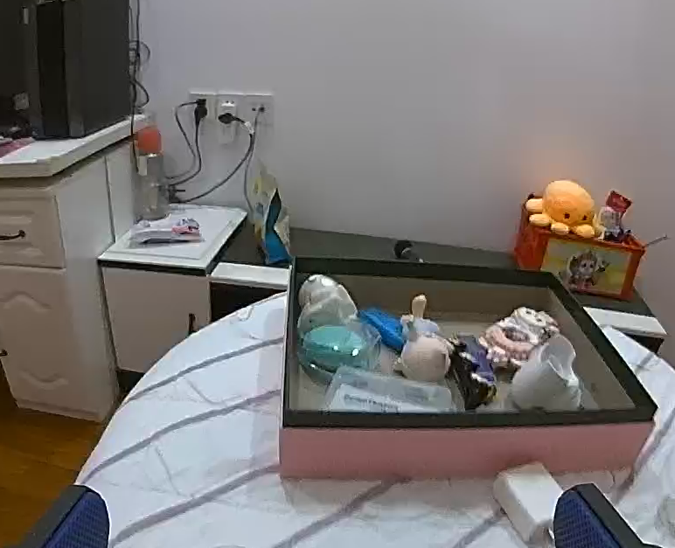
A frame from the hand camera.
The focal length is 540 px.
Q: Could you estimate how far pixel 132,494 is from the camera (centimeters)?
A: Approximately 31.3 centimeters.
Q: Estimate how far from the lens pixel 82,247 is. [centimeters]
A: Approximately 119.6 centimeters.
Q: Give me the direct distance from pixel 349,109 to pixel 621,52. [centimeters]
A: Approximately 80.1 centimeters.
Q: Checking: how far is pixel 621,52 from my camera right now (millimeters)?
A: Approximately 1283 millimeters.
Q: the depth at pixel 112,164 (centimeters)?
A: Approximately 129.5 centimeters.
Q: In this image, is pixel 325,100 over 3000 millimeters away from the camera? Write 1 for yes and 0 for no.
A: 0
